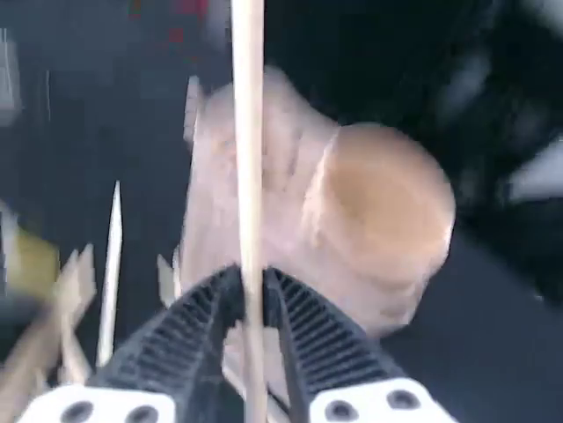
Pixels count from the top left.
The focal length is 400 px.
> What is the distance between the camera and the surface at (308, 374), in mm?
85 millimetres
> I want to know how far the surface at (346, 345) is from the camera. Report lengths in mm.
93 millimetres
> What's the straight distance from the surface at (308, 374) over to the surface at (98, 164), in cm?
34.7 centimetres
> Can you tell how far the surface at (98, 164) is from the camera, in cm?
37.6 centimetres
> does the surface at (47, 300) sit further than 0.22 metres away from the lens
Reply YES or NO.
YES
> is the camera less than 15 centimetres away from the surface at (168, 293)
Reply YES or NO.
NO
